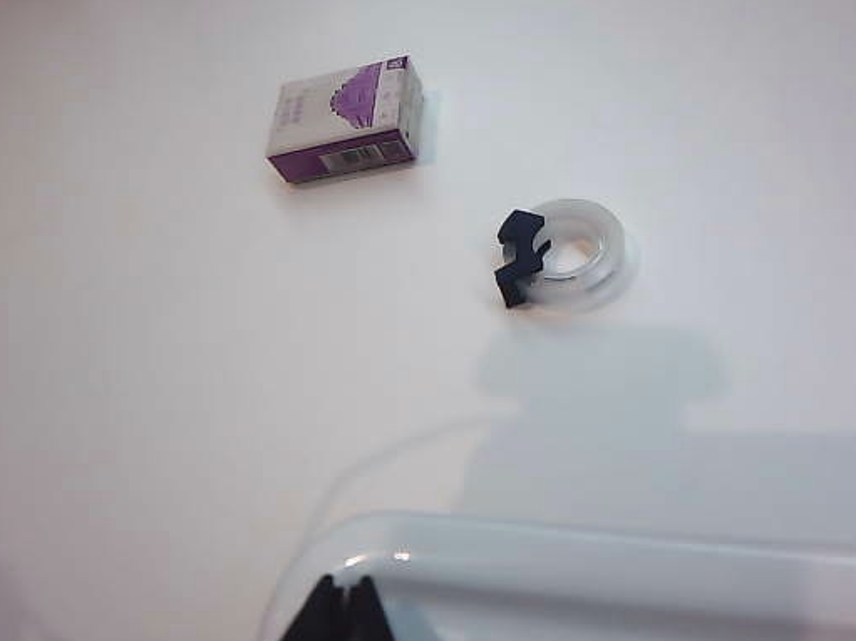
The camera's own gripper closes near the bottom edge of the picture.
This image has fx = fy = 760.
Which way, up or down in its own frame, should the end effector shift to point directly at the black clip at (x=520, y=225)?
down
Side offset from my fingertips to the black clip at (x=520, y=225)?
0.046 meters right
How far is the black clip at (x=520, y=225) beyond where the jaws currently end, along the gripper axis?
roughly 0.230 meters
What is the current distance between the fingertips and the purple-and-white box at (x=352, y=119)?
roughly 0.317 meters
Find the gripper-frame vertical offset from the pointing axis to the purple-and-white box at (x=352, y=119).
0.035 meters down
